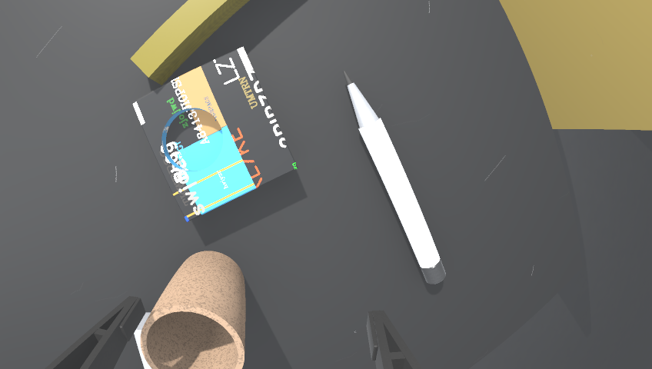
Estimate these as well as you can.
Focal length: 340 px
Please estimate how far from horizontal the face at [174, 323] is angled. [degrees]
89 deg
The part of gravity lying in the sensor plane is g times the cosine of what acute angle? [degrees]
77 deg
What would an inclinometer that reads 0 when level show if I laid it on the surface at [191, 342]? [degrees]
89 deg
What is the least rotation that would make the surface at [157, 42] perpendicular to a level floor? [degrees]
90 deg
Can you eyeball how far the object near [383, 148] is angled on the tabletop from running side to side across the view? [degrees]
63 deg
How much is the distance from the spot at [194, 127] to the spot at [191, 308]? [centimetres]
8.6 cm
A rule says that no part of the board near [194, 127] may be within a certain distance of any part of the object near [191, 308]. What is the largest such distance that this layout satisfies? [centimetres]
1.9 cm
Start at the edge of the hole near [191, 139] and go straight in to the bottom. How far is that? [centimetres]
0.7 cm
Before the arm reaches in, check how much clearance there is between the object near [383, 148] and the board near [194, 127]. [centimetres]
3.7 cm
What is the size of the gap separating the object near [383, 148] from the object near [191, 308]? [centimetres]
8.8 cm
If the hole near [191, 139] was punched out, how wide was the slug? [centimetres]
2.9 cm
